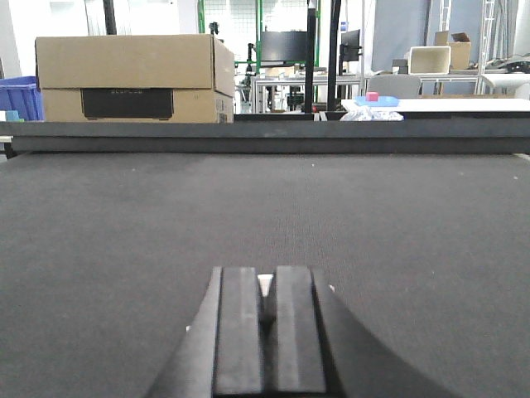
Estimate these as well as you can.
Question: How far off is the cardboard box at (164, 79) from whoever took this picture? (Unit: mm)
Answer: That's 1016 mm.

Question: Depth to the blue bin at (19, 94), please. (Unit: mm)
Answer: That's 1626 mm.

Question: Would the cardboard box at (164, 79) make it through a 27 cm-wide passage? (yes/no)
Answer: Yes

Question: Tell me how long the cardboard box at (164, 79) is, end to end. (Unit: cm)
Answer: Approximately 49.2 cm.

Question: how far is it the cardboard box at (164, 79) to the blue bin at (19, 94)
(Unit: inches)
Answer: It's about 37.3 in.

